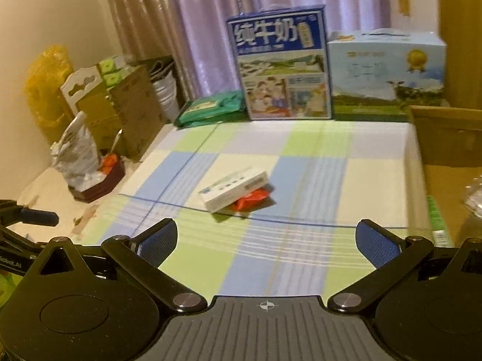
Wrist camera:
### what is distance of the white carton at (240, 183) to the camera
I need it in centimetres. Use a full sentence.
The estimated depth of the white carton at (240, 183) from the camera is 47.6 cm.

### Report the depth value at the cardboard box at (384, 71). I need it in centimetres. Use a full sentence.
In camera coordinates, the cardboard box at (384, 71) has a depth of 54.8 cm.

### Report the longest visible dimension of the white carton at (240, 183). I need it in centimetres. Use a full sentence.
Based on the photo, the length of the white carton at (240, 183) is estimated at 11.8 cm.

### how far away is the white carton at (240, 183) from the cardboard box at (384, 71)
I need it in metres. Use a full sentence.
Going straight from the cardboard box at (384, 71) to the white carton at (240, 183) covers 0.393 m.

